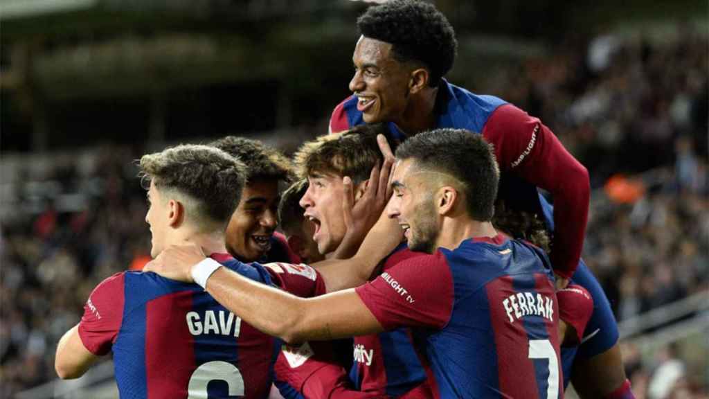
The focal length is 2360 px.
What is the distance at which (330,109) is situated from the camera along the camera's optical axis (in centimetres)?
4731

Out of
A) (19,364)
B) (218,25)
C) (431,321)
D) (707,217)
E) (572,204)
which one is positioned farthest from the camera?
(218,25)

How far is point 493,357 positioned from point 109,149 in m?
38.9

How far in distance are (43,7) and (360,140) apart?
125 feet

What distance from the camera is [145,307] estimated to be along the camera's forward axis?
7715 millimetres

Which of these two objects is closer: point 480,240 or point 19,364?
point 480,240

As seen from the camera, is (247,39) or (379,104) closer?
(379,104)

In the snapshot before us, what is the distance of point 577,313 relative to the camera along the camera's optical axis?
9.30 metres

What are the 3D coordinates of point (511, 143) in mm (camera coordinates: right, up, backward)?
(592, 210, -8898)

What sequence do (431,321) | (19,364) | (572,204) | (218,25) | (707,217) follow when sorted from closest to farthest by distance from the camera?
(431,321) → (572,204) → (707,217) → (19,364) → (218,25)

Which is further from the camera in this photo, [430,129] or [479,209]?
[430,129]

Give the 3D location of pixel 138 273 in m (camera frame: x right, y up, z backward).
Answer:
(-0.72, -0.25, -7.82)

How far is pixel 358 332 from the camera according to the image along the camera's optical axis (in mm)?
7613

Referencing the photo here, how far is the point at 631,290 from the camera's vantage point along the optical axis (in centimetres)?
2262

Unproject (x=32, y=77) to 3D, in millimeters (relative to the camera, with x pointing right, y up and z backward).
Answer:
(-6962, 2640, -50906)

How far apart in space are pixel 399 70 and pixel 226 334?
175cm

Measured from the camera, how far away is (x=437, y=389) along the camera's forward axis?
787cm

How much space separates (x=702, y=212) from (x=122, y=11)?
78.5 ft

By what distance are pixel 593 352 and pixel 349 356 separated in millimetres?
1406

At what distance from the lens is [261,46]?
4644 cm

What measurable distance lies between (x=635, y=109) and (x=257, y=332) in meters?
22.1

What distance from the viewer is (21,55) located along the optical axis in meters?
50.5

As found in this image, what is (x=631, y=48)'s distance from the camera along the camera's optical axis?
112 ft
